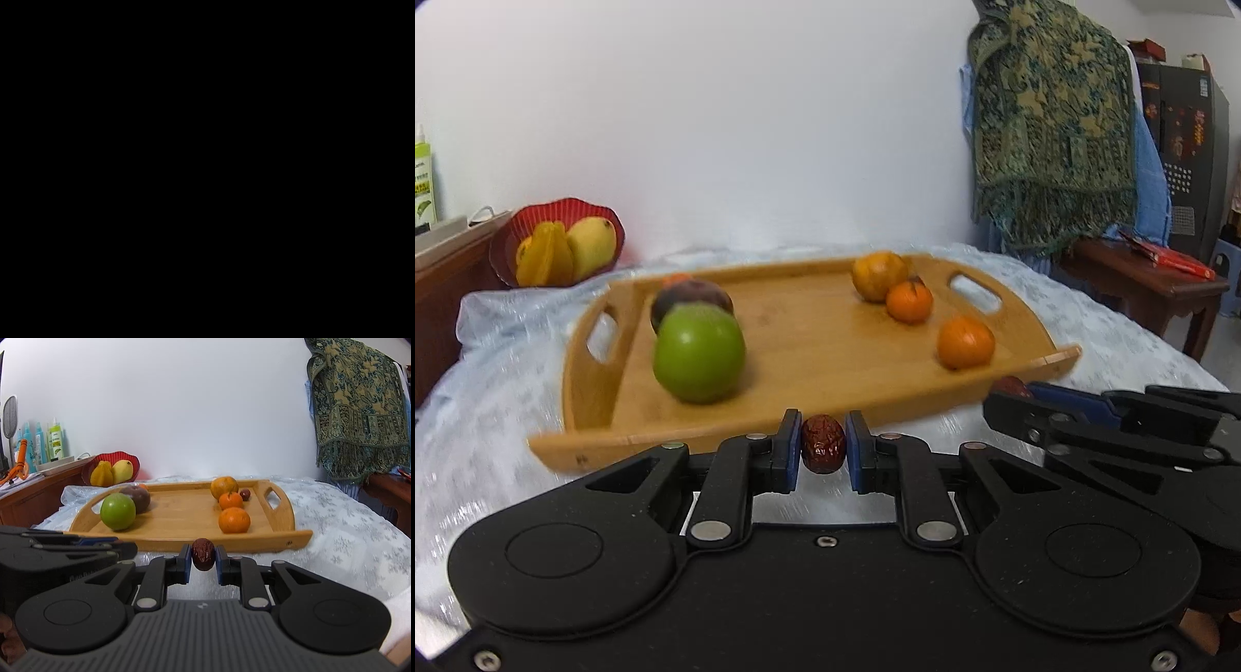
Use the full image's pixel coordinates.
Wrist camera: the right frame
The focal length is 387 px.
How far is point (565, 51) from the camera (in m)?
0.425
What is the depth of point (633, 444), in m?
0.174
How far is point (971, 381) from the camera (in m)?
0.226
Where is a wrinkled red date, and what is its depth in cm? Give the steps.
Position in the image: (823, 444)
Edge pixels: (822, 414), (825, 474)
Span in the image = √((825 - 822)² + (474 - 414)²) = 60 px
True span ≈ 2.1 cm
Depth = focal length × true span / span in the image = 387 × 2.1 / 60 = 13.5 cm
